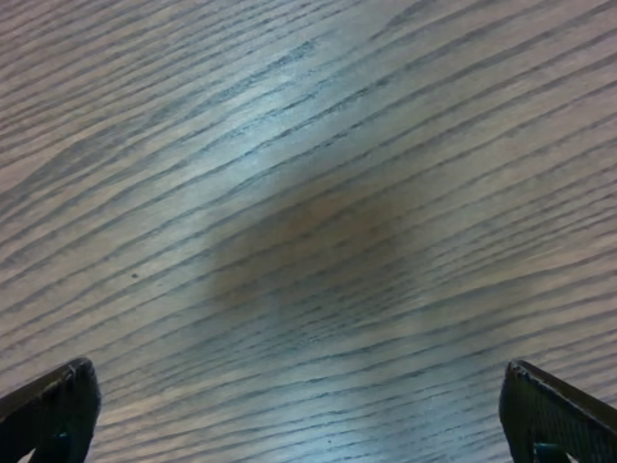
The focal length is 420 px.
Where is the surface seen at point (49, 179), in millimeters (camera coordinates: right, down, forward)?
(-116, -23, 183)

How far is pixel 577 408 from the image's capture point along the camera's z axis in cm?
7.1

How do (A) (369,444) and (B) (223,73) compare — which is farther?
(A) (369,444)

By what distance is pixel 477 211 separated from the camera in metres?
0.18

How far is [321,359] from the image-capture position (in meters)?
0.19

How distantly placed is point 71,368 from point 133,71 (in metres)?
0.14

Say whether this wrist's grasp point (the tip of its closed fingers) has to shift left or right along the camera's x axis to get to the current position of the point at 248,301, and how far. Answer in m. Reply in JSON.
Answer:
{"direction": "left", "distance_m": 0.024}

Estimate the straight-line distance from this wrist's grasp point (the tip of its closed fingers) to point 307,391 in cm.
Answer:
10.8

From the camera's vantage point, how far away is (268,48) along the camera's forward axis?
17.3cm

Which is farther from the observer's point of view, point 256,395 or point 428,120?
point 256,395

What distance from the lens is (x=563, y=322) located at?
18.7cm

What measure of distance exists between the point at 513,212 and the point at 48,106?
0.680 feet

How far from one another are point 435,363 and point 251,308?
87 millimetres

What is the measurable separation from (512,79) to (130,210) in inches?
6.78

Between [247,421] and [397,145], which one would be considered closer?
[397,145]

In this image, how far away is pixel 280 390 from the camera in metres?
0.20

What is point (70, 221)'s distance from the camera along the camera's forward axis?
185 mm

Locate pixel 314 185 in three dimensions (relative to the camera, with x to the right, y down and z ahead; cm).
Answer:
(0.2, -2.0, 18.1)

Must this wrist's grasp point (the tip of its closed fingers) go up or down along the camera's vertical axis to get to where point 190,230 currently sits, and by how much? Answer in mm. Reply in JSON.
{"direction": "up", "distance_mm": 35}

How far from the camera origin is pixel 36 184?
0.601 ft

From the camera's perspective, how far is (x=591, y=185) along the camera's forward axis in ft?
0.58

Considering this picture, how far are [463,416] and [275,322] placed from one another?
0.10 m

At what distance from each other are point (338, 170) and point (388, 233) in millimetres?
35

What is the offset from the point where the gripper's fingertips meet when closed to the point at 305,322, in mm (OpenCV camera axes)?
(1, 7, 95)

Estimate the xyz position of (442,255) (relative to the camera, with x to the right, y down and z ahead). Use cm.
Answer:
(5.9, 1.0, 18.4)
